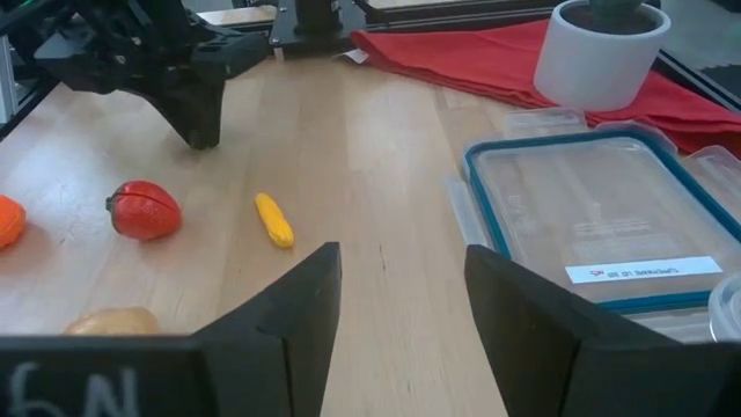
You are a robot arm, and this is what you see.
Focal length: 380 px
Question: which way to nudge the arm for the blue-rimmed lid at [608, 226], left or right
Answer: Right

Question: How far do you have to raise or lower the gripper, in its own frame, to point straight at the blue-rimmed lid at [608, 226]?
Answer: 52 mm down

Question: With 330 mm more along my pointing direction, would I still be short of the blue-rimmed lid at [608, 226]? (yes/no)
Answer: No

